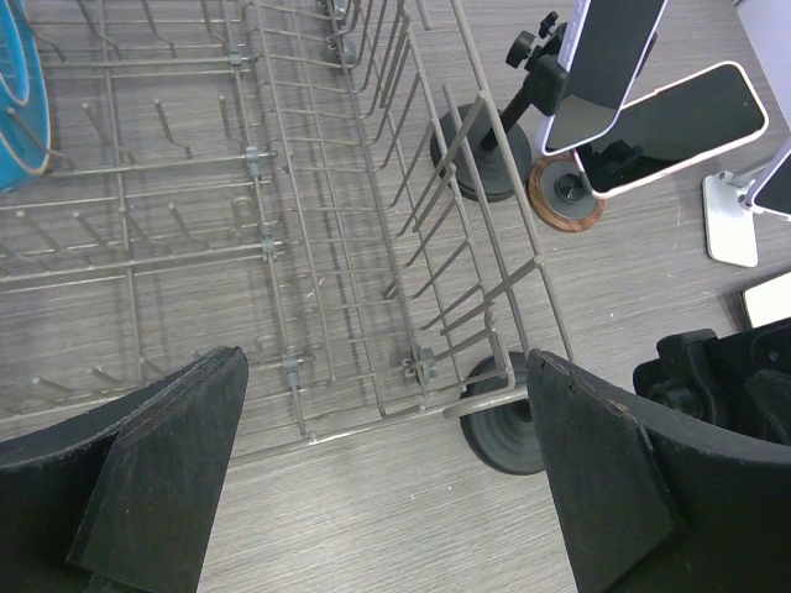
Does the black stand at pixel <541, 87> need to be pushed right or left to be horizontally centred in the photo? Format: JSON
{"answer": "left"}
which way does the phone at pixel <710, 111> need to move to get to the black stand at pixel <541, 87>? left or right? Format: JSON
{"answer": "left"}
